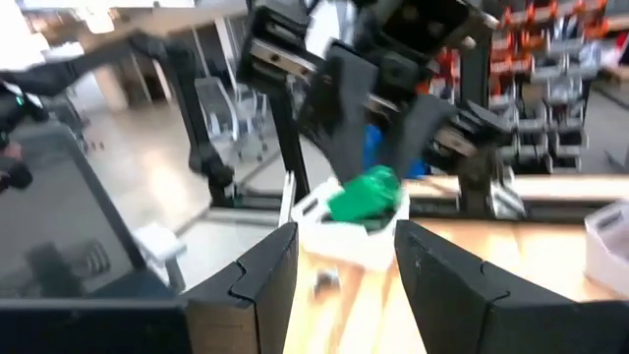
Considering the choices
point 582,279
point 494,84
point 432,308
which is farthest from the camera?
point 494,84

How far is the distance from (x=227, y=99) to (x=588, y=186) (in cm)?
338.5

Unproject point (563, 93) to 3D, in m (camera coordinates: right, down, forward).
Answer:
(1.469, -0.507, 1.858)

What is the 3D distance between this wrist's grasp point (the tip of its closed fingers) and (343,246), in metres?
0.46

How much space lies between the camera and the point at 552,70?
5.990ft

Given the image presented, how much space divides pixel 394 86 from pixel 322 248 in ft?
1.40

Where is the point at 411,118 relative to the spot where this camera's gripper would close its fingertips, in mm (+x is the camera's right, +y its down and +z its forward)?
(48, -56, 84)

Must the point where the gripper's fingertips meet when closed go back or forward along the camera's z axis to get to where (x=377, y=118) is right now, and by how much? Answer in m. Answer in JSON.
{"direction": "forward", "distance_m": 0.113}

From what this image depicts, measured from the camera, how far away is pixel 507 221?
588 mm

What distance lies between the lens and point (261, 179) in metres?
3.32

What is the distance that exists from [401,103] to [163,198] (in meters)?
3.45

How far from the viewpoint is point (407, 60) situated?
206 millimetres

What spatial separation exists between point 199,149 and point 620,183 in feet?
2.96

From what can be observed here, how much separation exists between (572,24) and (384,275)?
202.7 cm

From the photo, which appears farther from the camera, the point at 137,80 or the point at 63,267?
the point at 137,80

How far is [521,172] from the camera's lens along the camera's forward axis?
213.9 cm

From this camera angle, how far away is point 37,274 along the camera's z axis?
3.211 feet

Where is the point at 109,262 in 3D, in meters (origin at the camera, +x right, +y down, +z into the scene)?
(-0.710, 0.285, 1.084)

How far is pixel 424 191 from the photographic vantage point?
72.1 cm

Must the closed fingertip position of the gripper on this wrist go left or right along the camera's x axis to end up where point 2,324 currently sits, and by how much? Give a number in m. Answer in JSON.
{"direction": "left", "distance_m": 0.045}

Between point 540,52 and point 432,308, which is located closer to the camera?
point 432,308

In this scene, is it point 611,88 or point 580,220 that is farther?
point 611,88

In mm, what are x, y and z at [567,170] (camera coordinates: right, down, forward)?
(1621, -57, 2017)

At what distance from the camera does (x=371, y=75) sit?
0.609ft

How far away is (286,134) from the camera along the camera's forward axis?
2.187 ft

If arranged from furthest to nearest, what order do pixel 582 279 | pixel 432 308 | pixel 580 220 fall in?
pixel 580 220 > pixel 582 279 > pixel 432 308

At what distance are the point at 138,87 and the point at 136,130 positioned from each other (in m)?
0.69
